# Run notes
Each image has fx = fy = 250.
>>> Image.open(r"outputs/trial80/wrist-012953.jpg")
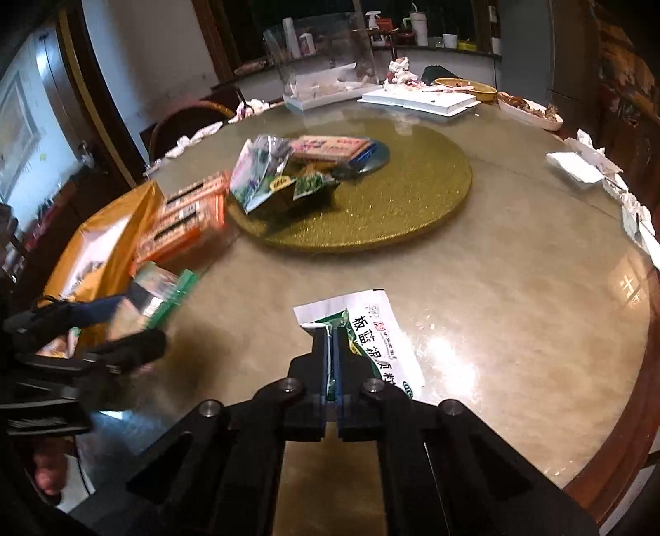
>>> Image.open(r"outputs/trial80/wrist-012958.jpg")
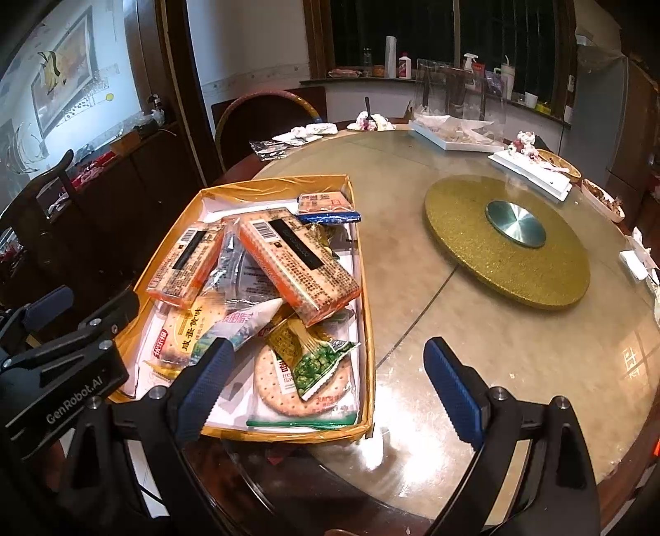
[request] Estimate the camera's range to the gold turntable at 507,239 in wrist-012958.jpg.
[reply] About 0.304 metres
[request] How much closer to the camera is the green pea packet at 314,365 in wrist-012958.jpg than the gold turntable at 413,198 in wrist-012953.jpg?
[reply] 0.080 metres
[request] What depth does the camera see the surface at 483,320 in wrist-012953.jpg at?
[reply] About 0.167 metres
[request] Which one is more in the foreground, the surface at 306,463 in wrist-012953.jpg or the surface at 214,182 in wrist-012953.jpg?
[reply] The surface at 306,463 in wrist-012953.jpg
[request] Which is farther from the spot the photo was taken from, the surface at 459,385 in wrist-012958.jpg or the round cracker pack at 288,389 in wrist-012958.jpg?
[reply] The round cracker pack at 288,389 in wrist-012958.jpg
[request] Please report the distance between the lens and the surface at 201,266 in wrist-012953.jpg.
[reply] About 0.266 metres
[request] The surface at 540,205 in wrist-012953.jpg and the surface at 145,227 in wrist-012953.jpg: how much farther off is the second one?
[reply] About 0.044 metres
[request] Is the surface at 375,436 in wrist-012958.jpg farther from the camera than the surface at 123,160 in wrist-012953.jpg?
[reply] No
